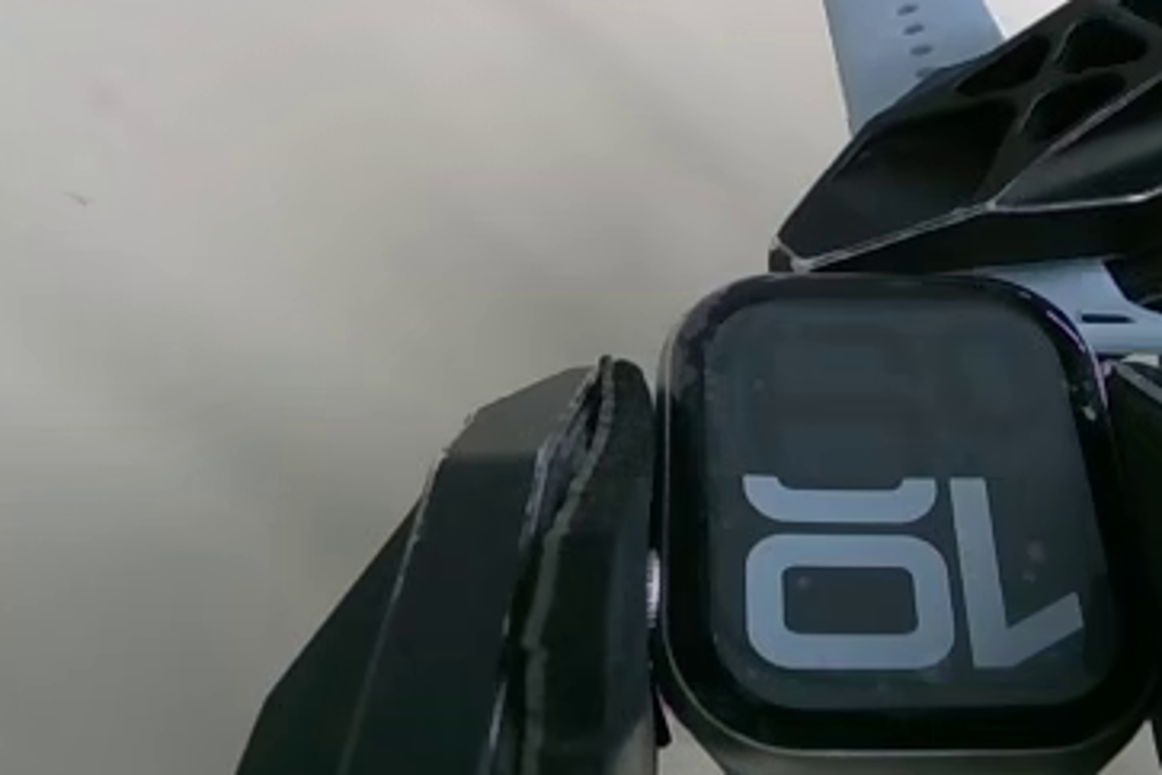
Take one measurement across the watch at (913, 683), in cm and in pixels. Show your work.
True size ≈ 3.2 cm
Endpoints: (664, 683), (1150, 683)
Apparent size = 1150 - 664 = 486 px
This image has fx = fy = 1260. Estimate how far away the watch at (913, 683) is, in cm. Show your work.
Depth = focal length × true size / apparent size = 1260 × 3.2 / 486 = 8.3 cm
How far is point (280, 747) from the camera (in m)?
0.06
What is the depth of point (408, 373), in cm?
17.8
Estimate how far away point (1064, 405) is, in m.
0.09
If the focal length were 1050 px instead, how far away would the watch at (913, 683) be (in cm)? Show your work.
Depth = focal length × true size / apparent size = 1050 × 3.2 / 486 = 6.9 cm
